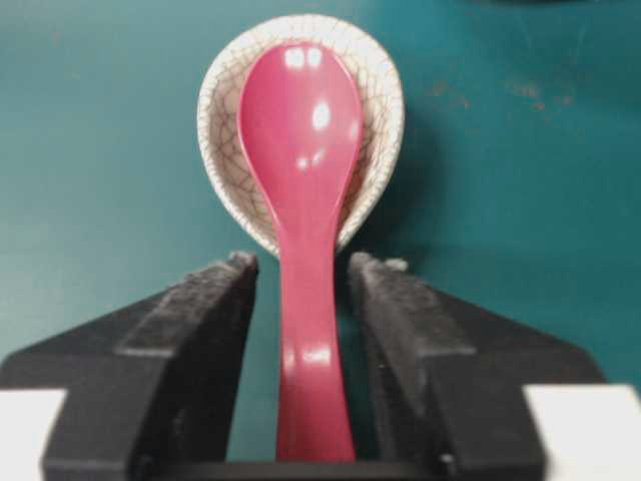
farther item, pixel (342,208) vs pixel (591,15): Pixel (591,15)
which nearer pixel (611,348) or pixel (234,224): Pixel (611,348)
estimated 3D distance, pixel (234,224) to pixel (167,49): 8.8 centimetres
